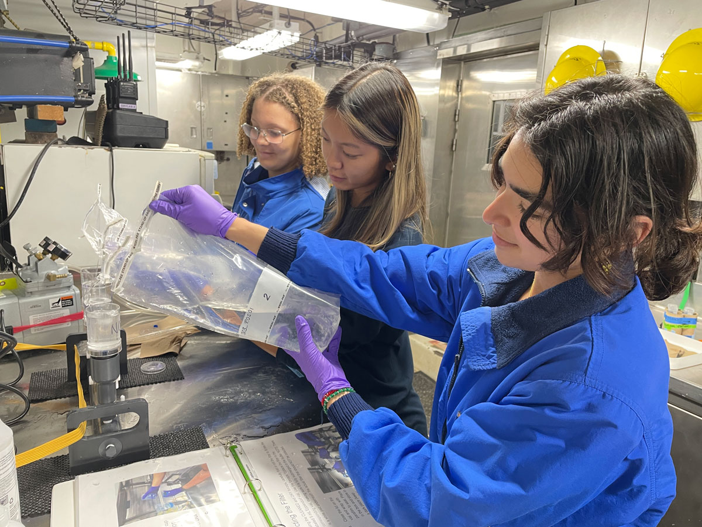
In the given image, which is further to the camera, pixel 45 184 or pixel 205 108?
pixel 205 108

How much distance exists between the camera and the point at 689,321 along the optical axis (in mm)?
1900

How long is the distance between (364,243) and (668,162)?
672 millimetres

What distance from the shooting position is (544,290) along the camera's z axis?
0.67 metres

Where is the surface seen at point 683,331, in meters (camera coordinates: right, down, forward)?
(1.33, 0.27, 1.92)

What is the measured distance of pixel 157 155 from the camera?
2000 mm

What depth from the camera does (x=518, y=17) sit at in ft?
8.93

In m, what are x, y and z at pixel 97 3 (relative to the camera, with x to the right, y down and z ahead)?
(-1.11, -1.14, 2.11)

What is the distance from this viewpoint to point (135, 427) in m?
0.83

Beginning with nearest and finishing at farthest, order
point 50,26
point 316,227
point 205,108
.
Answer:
point 316,227 < point 50,26 < point 205,108

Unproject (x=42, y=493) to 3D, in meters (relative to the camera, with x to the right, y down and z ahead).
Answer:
(-0.49, 0.36, 0.76)

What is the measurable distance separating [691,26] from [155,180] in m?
2.28

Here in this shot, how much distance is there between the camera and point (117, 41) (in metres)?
2.36

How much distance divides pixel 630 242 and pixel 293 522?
2.01ft

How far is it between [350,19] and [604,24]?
119 cm

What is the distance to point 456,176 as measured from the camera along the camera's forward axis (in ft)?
11.2

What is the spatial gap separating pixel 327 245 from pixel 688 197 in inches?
23.7

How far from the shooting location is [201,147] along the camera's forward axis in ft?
14.9

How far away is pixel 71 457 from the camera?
789 millimetres

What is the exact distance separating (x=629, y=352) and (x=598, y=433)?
105 mm

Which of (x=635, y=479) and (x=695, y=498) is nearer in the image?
(x=635, y=479)

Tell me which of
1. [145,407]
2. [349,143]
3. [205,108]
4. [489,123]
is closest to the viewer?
[145,407]

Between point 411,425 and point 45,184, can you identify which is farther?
point 45,184
